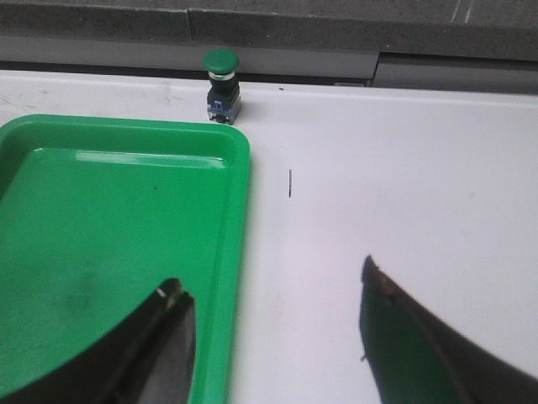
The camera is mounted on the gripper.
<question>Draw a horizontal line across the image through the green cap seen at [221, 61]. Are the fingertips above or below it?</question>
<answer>Below.</answer>
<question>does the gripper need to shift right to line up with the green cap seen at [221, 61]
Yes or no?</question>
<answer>No.</answer>
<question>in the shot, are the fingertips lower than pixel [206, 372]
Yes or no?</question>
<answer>No.</answer>
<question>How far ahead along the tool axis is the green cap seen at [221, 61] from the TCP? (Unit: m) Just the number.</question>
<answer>0.360</answer>
